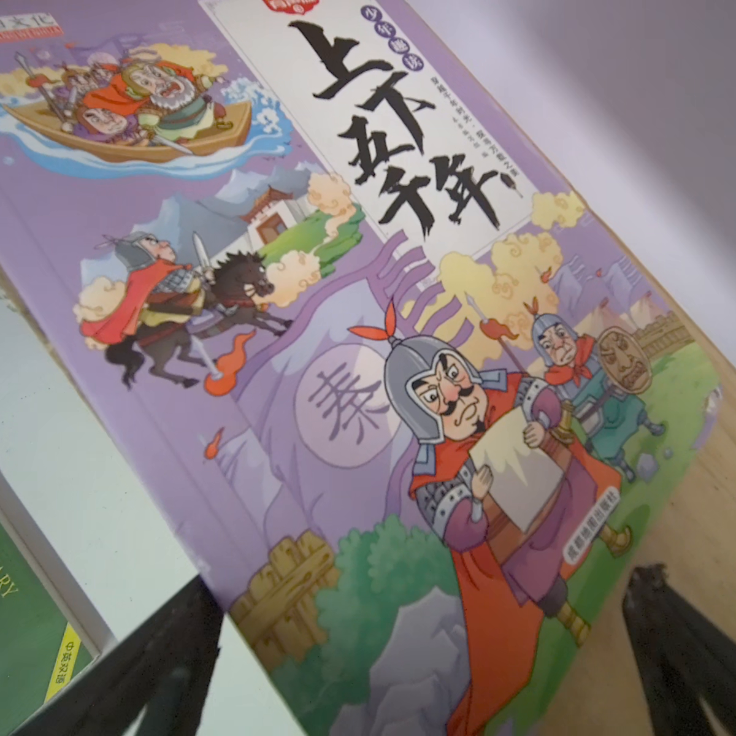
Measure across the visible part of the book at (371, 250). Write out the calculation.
Actual size ≈ 17.2 cm
Opposite edges: (107, 428), (531, 144)
Size in pixels = sqrt((531 - 107)^2 + (428 - 144)^2) = 510 px
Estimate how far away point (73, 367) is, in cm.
9.4
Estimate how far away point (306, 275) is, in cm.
12.2
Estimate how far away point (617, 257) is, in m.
0.162
